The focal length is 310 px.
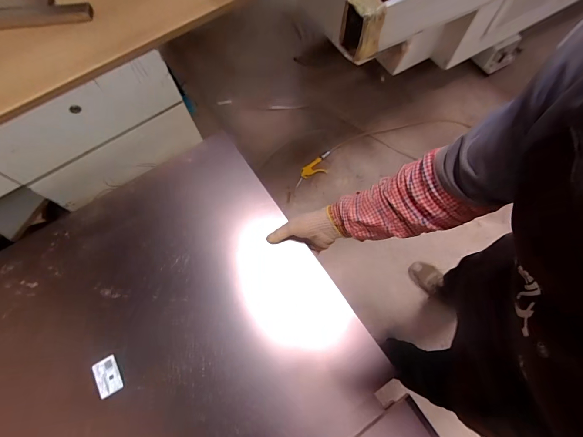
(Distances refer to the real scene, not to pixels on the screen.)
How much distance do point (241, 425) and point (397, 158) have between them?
3.981 feet

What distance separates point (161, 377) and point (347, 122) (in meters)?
1.306

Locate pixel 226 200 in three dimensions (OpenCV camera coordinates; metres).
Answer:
(-0.147, -0.041, 0.704)

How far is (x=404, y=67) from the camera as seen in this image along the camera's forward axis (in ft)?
4.602

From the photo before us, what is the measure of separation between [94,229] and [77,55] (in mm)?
341

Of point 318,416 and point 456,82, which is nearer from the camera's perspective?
point 318,416

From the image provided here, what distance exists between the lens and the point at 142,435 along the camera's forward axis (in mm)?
517

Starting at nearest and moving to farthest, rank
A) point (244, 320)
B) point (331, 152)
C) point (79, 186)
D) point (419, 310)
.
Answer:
1. point (244, 320)
2. point (79, 186)
3. point (419, 310)
4. point (331, 152)

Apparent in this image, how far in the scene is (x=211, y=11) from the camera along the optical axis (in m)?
0.620

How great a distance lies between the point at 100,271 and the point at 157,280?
116 mm

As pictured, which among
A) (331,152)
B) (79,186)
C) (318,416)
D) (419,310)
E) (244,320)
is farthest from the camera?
(331,152)

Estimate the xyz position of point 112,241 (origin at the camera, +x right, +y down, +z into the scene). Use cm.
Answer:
(-37.1, 4.8, 64.7)

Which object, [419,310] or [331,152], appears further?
[331,152]

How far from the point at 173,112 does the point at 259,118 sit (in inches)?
30.19

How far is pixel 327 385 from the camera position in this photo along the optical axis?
560 millimetres

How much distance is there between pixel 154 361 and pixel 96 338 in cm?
12.3

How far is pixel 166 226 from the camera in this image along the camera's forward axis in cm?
66.7

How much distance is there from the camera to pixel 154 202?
26.81 inches

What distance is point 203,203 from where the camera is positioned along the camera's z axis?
69.4 centimetres

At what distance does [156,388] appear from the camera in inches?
21.64

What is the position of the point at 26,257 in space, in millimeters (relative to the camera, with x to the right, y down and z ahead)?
(-536, 78, 632)

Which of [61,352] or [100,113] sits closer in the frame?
[61,352]

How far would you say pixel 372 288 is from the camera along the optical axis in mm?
1261
